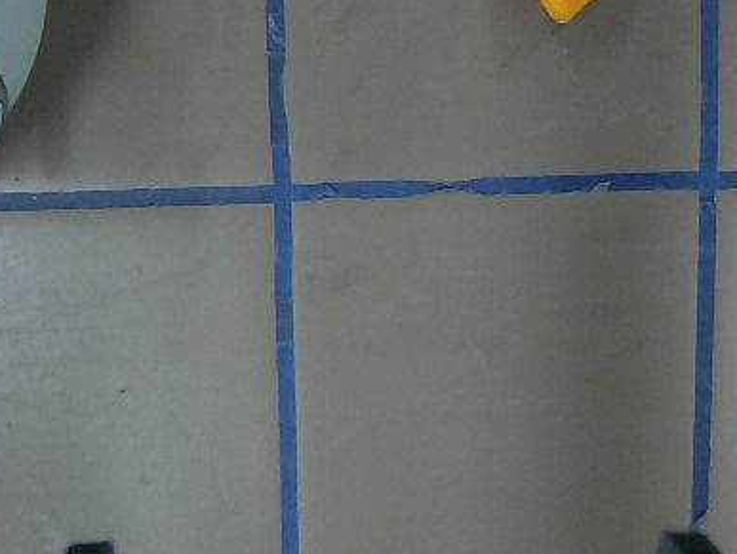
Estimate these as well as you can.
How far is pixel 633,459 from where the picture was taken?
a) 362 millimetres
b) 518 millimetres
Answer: b
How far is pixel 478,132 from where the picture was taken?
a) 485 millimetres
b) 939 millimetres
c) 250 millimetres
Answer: a
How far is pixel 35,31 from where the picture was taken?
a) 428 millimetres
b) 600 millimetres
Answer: a
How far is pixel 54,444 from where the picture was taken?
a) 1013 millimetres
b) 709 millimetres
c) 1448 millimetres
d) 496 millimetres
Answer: d
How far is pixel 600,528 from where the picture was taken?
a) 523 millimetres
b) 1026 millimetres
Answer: a
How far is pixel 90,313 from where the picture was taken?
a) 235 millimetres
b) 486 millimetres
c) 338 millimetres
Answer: b
